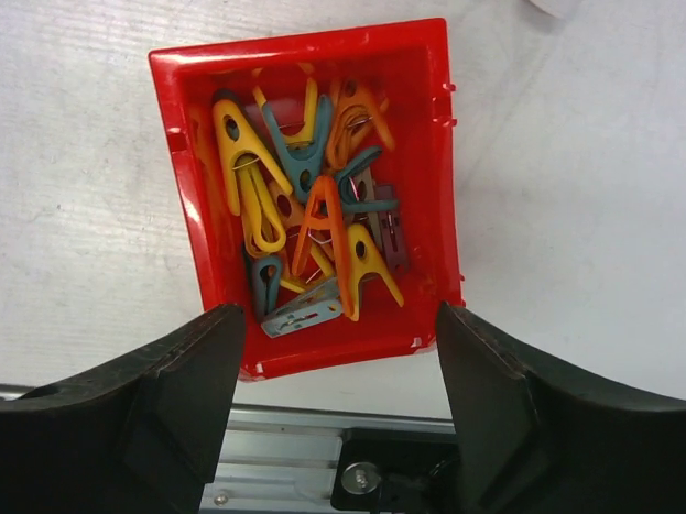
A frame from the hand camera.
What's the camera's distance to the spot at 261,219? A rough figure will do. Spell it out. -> Twenty-three centimetres.
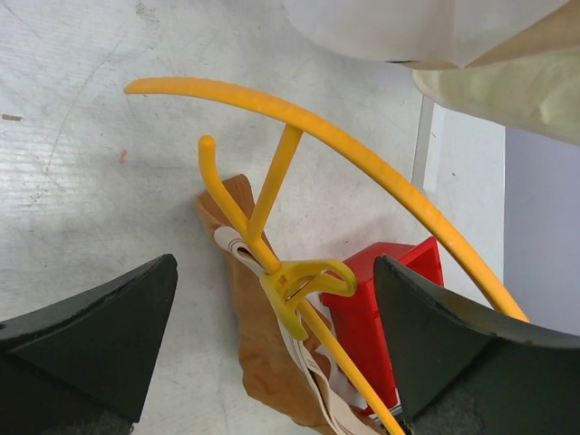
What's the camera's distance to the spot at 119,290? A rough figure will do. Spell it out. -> Ten centimetres.
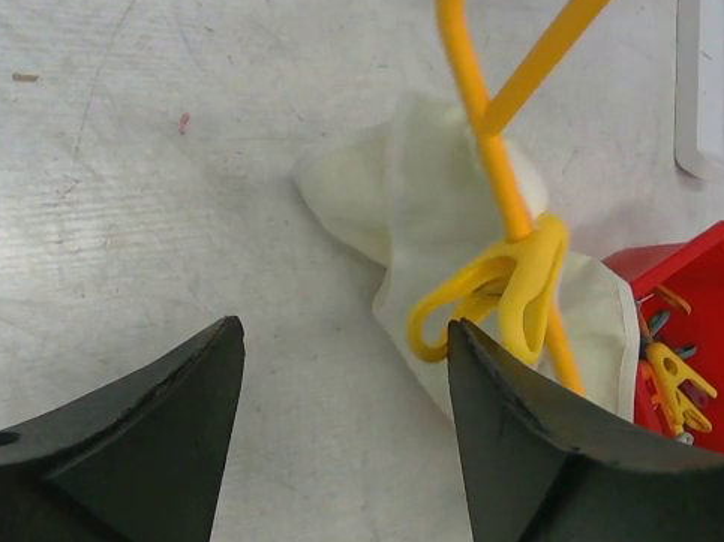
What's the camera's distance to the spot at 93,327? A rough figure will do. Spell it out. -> Twenty-eight centimetres.
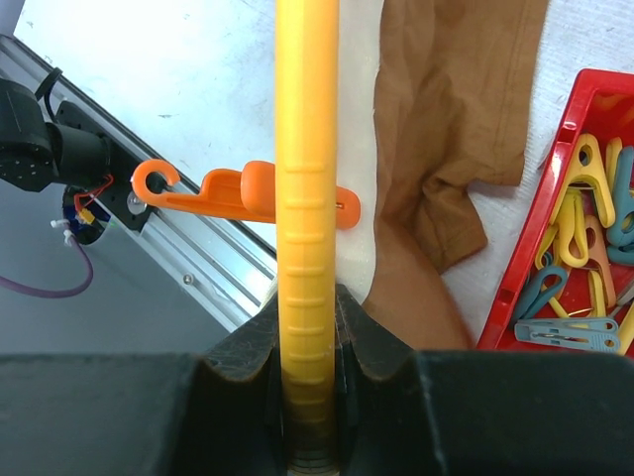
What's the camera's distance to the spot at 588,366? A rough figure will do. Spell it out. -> Three centimetres.
